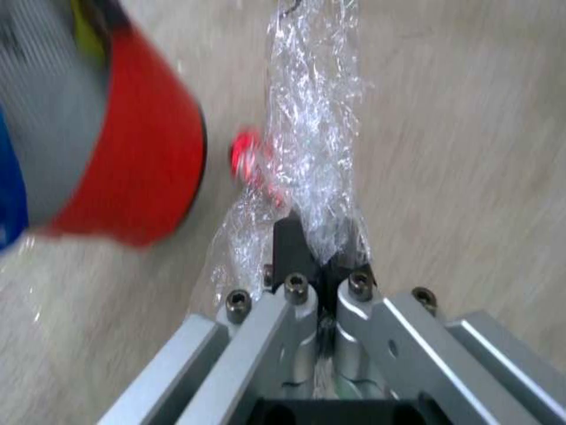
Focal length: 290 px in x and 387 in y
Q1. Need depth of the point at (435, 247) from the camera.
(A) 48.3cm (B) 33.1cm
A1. (B) 33.1cm

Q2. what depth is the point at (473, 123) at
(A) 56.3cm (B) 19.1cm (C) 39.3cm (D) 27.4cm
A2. (C) 39.3cm

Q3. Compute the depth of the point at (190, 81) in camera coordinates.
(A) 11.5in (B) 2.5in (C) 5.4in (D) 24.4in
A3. (D) 24.4in

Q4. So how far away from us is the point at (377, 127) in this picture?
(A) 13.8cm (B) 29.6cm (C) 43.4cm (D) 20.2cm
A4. (C) 43.4cm

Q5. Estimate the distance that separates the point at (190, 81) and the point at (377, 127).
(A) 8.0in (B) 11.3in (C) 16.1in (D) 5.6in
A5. (C) 16.1in

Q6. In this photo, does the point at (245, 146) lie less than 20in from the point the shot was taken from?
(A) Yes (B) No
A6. (A) Yes

